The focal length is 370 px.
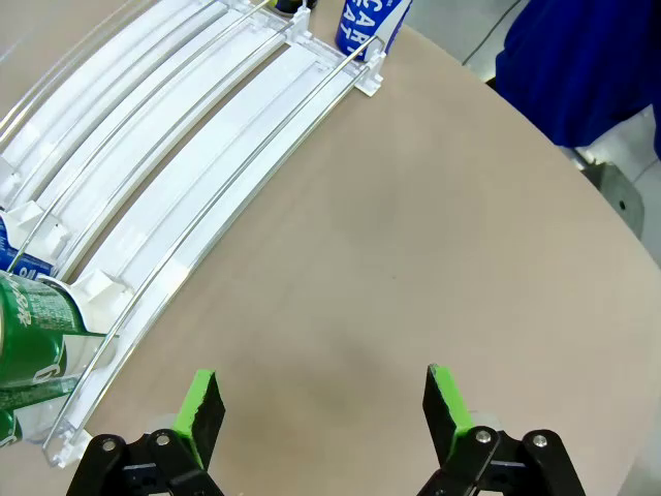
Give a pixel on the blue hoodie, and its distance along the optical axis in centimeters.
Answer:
(590,61), 44.7 centimeters

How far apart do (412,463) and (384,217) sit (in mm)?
186

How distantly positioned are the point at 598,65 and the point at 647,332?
1.385 feet

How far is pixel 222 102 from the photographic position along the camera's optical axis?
0.269 meters

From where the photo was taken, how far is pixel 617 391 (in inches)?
11.39

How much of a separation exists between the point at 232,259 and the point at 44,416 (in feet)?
0.536

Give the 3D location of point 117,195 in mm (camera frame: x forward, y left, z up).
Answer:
(241, 155, 44)

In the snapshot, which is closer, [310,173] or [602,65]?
[310,173]

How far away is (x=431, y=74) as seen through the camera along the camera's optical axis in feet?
1.032

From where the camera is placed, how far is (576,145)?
61.6 cm

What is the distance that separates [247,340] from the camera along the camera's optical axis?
245mm

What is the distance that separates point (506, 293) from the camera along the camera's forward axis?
0.933 ft

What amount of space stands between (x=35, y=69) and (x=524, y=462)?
0.451 meters

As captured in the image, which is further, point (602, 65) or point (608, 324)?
point (602, 65)

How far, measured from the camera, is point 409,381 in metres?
0.257

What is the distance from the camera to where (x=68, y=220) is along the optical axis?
231 millimetres

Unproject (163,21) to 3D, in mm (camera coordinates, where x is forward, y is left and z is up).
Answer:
(276, 155, 218)

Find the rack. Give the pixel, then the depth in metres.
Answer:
[195,155], 0.256 metres

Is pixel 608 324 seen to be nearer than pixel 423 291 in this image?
No
